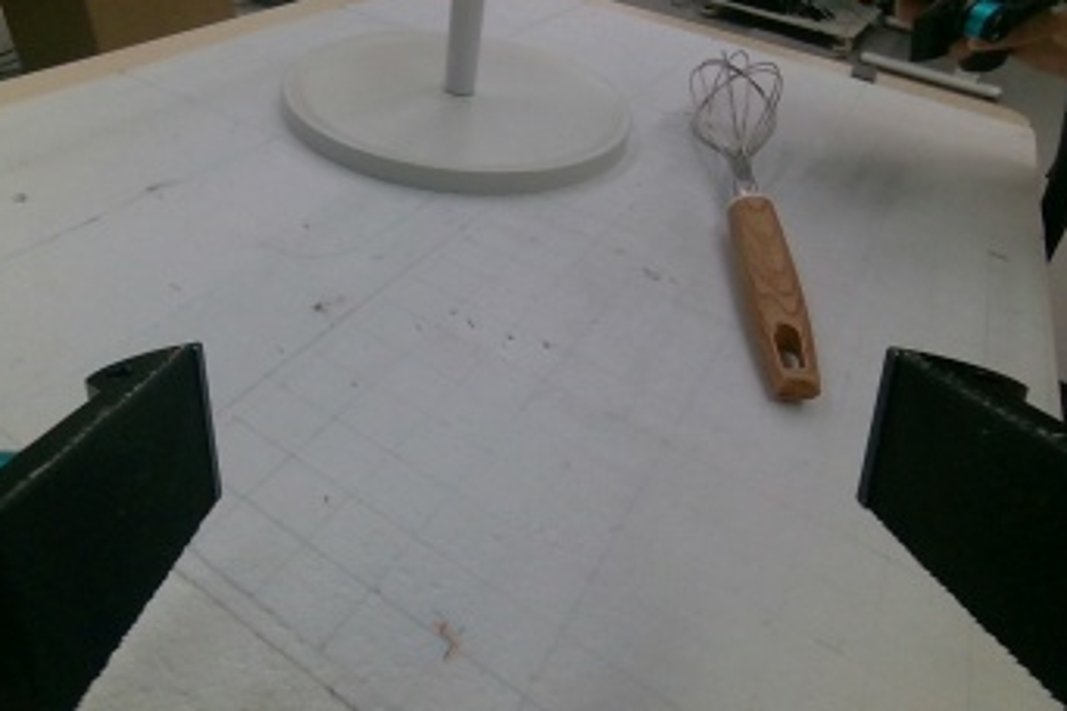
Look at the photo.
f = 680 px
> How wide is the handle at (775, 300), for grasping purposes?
21 millimetres
